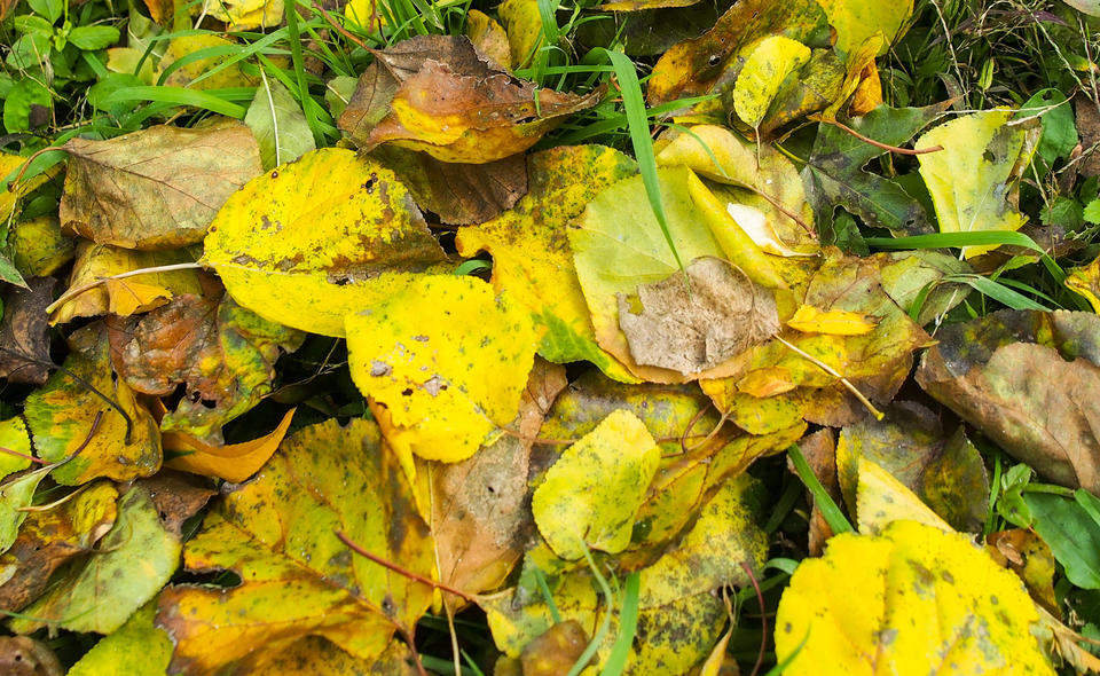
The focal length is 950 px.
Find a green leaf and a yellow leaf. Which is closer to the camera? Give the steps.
Green leaf: pixel (279, 125), depth ≈ 29.8 cm
Yellow leaf: pixel (320, 240), depth ≈ 27.0 cm
Depths: 27.0 < 29.8
Answer: yellow leaf
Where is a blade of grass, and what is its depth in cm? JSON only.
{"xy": [641, 136], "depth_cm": 26.0}
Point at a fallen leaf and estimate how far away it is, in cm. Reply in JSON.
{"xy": [452, 102], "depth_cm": 27.6}
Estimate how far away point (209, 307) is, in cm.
27.8
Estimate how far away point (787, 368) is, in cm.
26.5
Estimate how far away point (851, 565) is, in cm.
23.6
